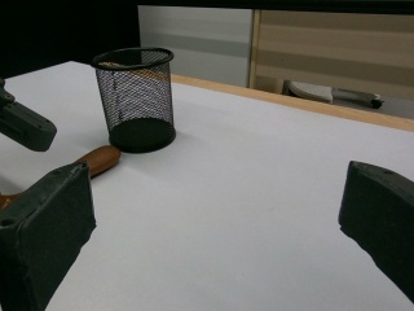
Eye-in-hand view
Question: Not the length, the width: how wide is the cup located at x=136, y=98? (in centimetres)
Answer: 7.4

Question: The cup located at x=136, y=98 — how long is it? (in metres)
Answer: 0.128

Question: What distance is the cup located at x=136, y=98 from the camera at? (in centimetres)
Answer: 29.0

